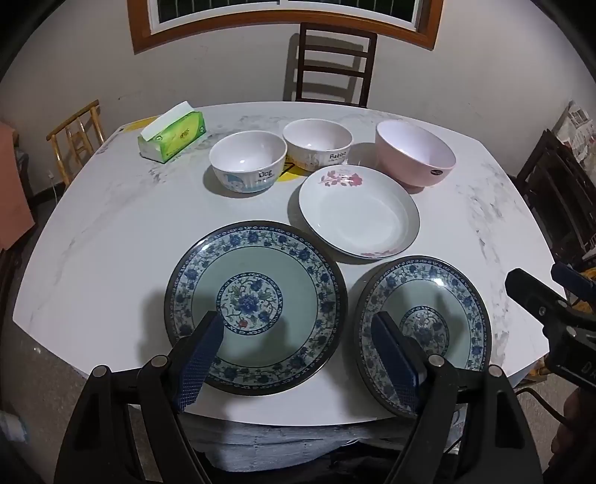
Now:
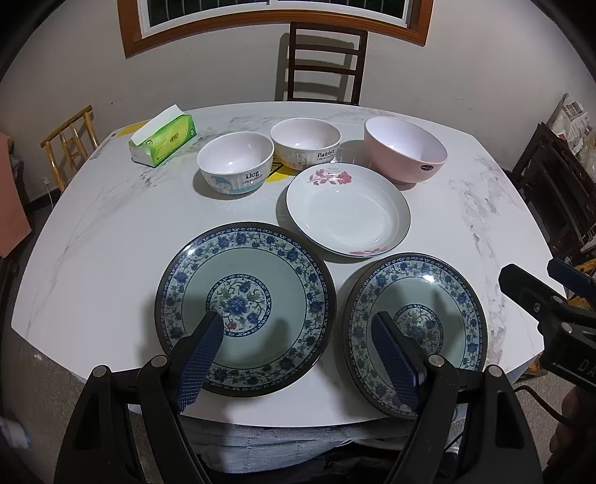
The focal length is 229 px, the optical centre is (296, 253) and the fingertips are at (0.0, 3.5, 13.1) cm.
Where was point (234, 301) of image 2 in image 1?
[245, 300]
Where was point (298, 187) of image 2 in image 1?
[310, 187]
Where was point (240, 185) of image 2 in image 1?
[252, 183]
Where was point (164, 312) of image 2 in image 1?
[174, 308]
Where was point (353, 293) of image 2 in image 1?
[364, 294]
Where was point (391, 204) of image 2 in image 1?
[400, 207]
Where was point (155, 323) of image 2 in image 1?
[164, 320]
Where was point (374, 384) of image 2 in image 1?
[383, 383]
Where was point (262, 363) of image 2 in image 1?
[272, 362]
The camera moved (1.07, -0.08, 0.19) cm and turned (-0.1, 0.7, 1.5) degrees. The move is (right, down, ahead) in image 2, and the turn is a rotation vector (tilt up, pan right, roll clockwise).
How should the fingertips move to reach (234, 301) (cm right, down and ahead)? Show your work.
In image 1: (245, 300)
Lens distortion: small
Without the rotation = (245, 300) rotated by (0.1, -0.7, -1.5) degrees = (243, 301)
Disparity in x = 243 − 234 = 9 px, too small to triangulate
Depth ≈ 23.9 cm
Right of the camera ≈ -6.8 cm
Down from the camera ≈ 5.3 cm
Offset = (right, down, depth) − fingertips = (-6.8, 5.3, 23.9) − (0.0, 3.5, 13.1) = (-6.8, 1.8, 10.8) cm
Would the fingertips close on that exact spot? no
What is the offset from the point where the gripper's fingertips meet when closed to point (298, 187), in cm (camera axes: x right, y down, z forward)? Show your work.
In image 1: (310, 187)
Lens distortion: small
Without the rotation = (310, 187) rotated by (0.1, -0.7, -1.5) degrees = (305, 186)
Disparity in x = 305 − 298 = 7 px, too small to triangulate
Depth ≈ 31.5 cm
Right of the camera ≈ 0.3 cm
Down from the camera ≈ -9.3 cm
Offset = (right, down, depth) − fingertips = (0.3, -9.3, 31.5) − (0.0, 3.5, 13.1) = (0.3, -12.8, 18.4) cm
Would the fingertips close on that exact spot? no
